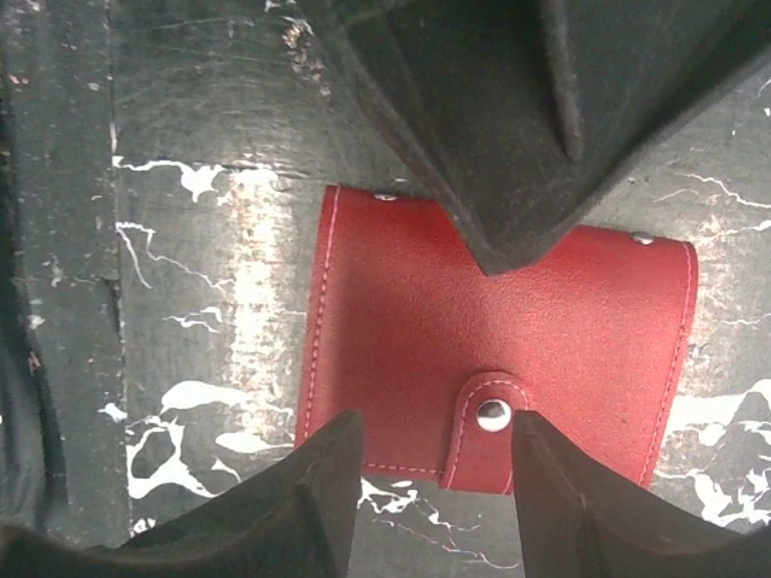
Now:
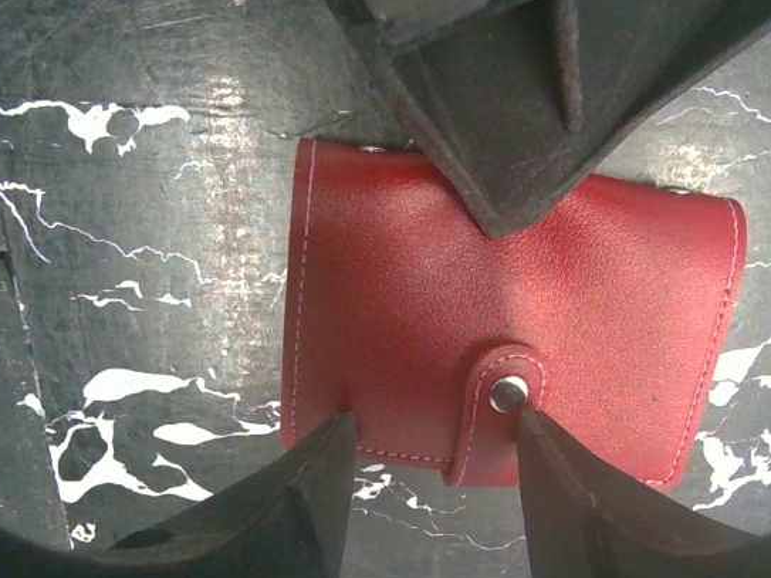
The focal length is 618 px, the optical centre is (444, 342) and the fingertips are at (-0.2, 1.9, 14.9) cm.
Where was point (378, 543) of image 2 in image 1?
[401, 555]
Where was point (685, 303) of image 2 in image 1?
[647, 336]
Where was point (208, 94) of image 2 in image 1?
[293, 161]
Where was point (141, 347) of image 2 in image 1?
[215, 363]
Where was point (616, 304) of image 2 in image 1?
[590, 337]
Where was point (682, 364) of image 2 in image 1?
[646, 390]
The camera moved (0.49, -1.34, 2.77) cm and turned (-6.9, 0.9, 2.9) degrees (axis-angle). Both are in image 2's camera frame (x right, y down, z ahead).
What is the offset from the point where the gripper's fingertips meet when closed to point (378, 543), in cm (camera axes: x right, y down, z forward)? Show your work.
Match in image 1: (401, 555)
Lens distortion: small
Corrected for the turn = (401, 555) rotated by (6.9, -0.9, -2.9) degrees = (401, 477)
Disparity in y = 477 - 543 = -66 px
Pixels from centre = 477 - 342 = 135 px
Depth = (focal length * move down - pixels from centre * move ahead) / disparity = (618 * (-1.34) - 135 * 2.77) / (-66) = (-828.12 - 373.95) / (-66) = -1202.07 / (-66) = 18.2 cm
Right of the camera = (x - centre x) * depth / focal length = (378 - 444) * 18.2 / 618 = -1.9 cm
Down from the camera = (y - centre y) * depth / focal length = (543 - 342) * 18.2 / 618 = 5.9 cm
Offset = (right, down, depth) - fingertips = (-1.9, 5.9, 18.2) - (-0.2, 1.9, 14.9) = (-1.7, 4.0, 3.3) cm
Between the fingers? no
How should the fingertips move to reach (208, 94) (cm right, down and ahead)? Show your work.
Match in image 1: (293, 161)
Lens distortion: small
Corrected for the turn = (293, 161) rotated by (6.9, -0.9, -2.9) degrees = (264, 85)
Disparity in x = 264 - 208 = 56 px
Pixels from centre = 264 - 444 = -180 px
Depth = (focal length * move right - pixels from centre * move ahead) / disparity = (618 * 0.49 - (-180) * 2.77) / 56 = (302.82 - (-498.6)) / 56 = 801.42 / 56 = 14.3 cm
Right of the camera = (x - centre x) * depth / focal length = (208 - 444) * 14.3 / 618 = -5.5 cm
Down from the camera = (y - centre y) * depth / focal length = (94 - 342) * 14.3 / 618 = -5.7 cm
Offset = (right, down, depth) - fingertips = (-5.5, -5.7, 14.3) - (-0.2, 1.9, 14.9) = (-5.3, -7.6, -0.6) cm
Between the fingers? no
